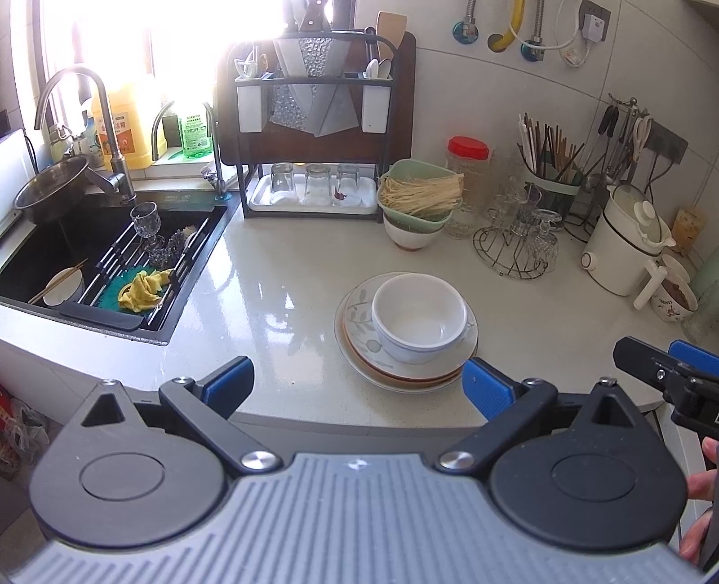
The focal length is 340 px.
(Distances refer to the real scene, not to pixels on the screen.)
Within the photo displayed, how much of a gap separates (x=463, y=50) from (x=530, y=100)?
200 mm

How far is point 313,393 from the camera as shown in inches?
16.49

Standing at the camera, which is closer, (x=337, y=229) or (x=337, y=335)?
(x=337, y=335)

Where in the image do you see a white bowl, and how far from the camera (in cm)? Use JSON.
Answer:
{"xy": [420, 317], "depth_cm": 47.8}

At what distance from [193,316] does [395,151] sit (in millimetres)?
508

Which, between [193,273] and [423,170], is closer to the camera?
[193,273]

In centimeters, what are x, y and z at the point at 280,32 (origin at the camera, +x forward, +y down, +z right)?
(43.1, -41.2, -13.0)

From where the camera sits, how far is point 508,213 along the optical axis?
0.639m

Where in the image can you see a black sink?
(104, 252)

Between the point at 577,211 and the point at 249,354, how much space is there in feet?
2.984

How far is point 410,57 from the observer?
57.5 centimetres

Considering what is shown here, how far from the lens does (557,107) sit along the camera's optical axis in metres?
0.629

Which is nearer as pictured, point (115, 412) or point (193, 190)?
point (115, 412)

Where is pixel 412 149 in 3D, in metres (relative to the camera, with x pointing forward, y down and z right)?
(0.744, -0.312, 0.124)

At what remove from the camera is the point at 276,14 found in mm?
408

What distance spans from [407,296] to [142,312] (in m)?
0.512

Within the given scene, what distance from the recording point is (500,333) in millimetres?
513

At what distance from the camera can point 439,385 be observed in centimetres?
39.7

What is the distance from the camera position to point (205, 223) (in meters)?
0.683
